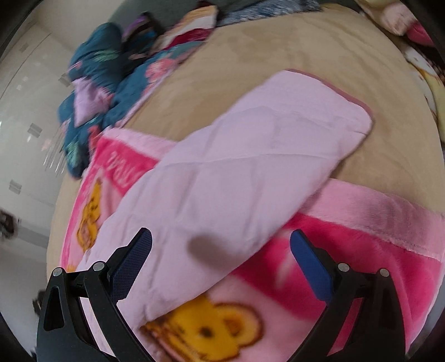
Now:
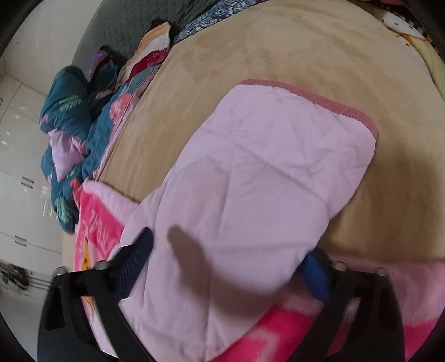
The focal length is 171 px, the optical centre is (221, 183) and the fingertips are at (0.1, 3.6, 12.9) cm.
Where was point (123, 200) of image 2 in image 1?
[158, 139]
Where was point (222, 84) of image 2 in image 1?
[267, 69]
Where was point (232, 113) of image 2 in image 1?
[280, 86]
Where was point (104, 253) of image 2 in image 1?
[123, 186]
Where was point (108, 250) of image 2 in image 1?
[129, 183]
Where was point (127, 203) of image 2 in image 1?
[163, 141]
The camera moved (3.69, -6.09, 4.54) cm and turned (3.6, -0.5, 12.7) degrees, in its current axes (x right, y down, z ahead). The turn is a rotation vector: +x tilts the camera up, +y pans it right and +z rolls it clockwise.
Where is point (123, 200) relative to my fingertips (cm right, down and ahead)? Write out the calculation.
In image 1: (158, 139)
Lens distortion: too large to triangulate
Depth ~ 24.4 cm
Right of the camera ~ -15.8 cm
Down from the camera ~ 2.8 cm
From the fingertips = (right, down, depth) - fingertips = (-15.8, 2.8, 24.4) - (0.1, 3.6, 12.9) = (-15.9, -0.8, 11.5) cm
Between the fingers? no
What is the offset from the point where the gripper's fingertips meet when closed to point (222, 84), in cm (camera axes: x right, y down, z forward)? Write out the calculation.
In image 1: (267, 69)
Lens distortion: too large to triangulate
Depth ~ 21.0 cm
Right of the camera ~ 0.2 cm
Down from the camera ~ -13.7 cm
From the fingertips = (right, down, depth) - fingertips = (0.2, -13.7, 21.0) - (0.1, 3.6, 12.9) = (0.1, -17.3, 8.1) cm
Between the fingers? no
